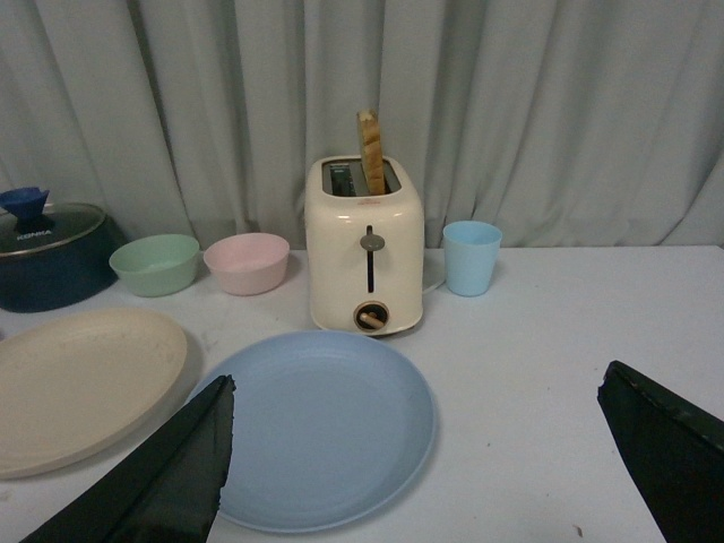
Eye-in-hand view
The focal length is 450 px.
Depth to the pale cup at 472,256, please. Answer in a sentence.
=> Its depth is about 58.1 centimetres.
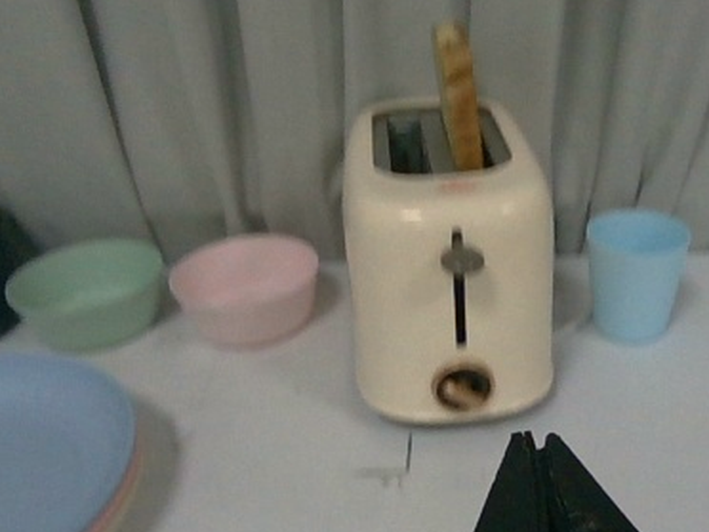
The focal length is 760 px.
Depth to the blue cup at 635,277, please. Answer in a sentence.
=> Its depth is about 53.8 centimetres.
